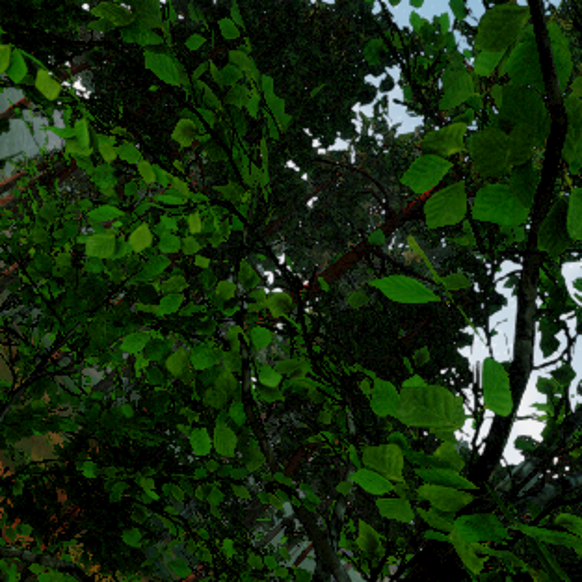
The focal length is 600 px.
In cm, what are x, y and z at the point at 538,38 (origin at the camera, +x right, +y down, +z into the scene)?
(118, -125, 300)

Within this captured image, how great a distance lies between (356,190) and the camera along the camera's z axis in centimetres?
6471

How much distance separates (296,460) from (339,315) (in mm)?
9505

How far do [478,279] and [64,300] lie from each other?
136 feet

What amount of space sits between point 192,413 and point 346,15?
148 ft

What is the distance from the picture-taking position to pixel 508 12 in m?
3.26

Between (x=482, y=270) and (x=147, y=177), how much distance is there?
4468 cm

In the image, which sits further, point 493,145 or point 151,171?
point 493,145

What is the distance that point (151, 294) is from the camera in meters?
4.85

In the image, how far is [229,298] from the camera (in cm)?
496

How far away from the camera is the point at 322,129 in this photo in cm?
4237

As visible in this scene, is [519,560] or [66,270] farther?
[66,270]

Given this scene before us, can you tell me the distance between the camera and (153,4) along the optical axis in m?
4.06

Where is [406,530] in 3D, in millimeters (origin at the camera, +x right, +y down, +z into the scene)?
(8643, 18767, 50883)

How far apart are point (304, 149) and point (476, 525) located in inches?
1607

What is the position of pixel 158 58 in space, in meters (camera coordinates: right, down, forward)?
(-0.99, -1.74, 4.19)

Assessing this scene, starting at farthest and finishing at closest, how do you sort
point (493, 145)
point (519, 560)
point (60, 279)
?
point (60, 279)
point (519, 560)
point (493, 145)

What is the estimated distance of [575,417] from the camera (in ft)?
20.5

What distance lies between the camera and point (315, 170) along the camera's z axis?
139ft

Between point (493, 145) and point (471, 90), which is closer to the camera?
point (493, 145)

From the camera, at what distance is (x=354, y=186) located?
201 ft

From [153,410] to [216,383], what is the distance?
855 millimetres

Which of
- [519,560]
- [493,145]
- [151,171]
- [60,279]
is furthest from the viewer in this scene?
[60,279]
